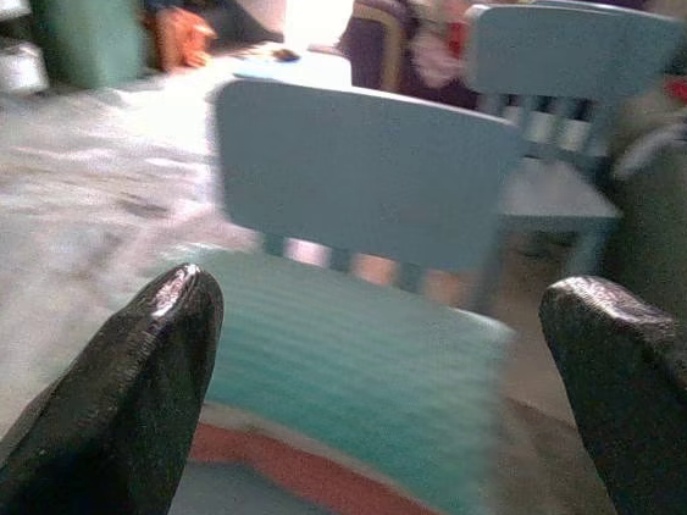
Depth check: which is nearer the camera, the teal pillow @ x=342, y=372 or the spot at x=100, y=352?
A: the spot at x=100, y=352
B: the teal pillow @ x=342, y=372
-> A
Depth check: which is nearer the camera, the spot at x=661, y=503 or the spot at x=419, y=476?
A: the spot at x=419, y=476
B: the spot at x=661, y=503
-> B
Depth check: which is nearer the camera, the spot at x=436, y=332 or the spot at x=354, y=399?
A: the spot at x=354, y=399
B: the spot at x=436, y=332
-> A
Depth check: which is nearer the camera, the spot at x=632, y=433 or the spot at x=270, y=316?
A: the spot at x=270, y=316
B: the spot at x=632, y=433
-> B
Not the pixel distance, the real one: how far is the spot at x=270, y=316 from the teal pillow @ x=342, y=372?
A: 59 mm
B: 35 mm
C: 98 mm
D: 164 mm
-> C
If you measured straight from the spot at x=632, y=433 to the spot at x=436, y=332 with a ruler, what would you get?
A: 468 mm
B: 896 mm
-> A
